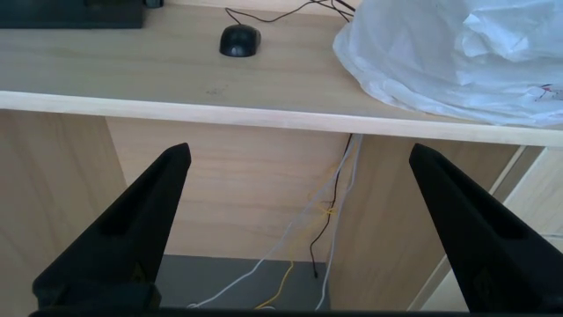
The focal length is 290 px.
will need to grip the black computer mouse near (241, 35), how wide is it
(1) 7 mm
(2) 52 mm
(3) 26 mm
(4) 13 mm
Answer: 2
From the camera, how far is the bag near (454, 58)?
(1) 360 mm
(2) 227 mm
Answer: 2
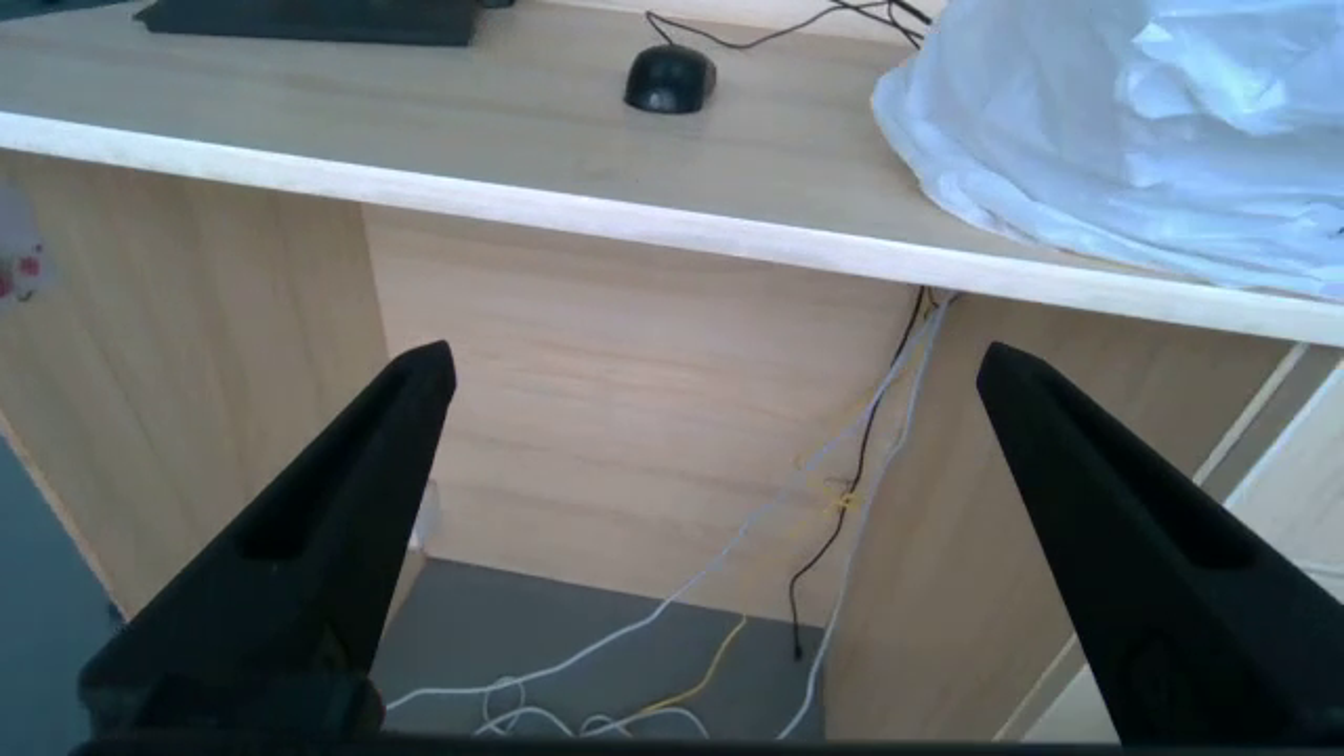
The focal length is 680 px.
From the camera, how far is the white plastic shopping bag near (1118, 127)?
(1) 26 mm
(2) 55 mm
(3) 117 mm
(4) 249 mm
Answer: 4
